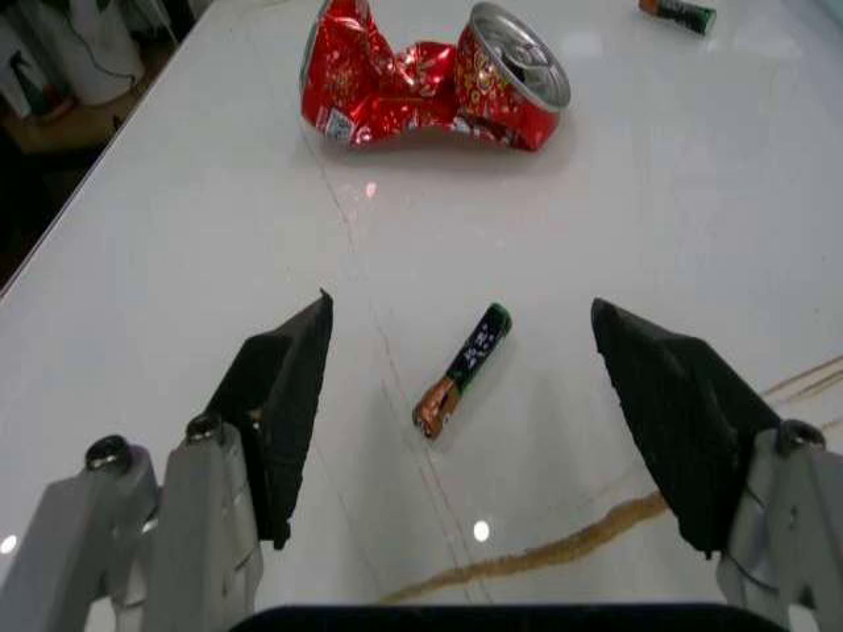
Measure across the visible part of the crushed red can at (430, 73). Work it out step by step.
Physical size ≈ 12.4 cm
Edges: (302, 71), (565, 77)
Size in pixels = √((565 − 302)² + (77 − 71)²) = 263 px
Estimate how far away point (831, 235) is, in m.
0.15
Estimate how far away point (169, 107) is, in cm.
27.8
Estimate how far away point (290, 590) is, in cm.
12.0
